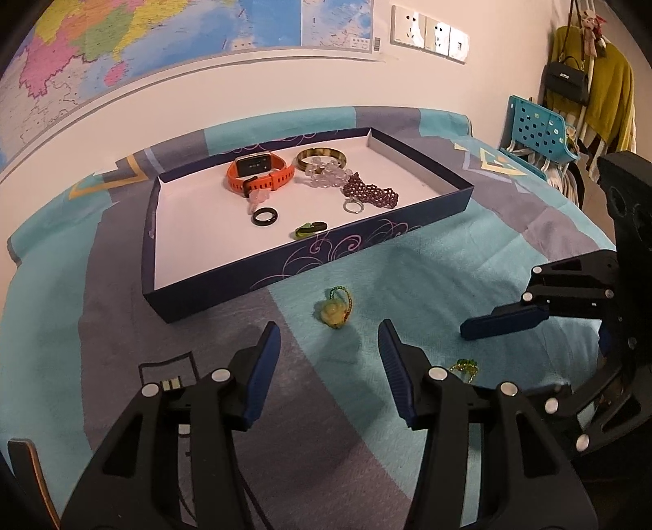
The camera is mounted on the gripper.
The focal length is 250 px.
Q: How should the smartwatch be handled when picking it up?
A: Grip it gently by its strap and avoid pressing on or scratching the screen.
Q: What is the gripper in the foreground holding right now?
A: The gripper's jaws are open and it isn't holding anything.
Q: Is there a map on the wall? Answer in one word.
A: Yes
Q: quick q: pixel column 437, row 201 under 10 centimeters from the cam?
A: No.
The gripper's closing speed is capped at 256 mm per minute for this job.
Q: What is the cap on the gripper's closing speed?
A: The closing speed is capped at 256 mm per minute.
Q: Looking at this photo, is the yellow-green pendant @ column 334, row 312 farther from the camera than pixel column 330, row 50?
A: No.
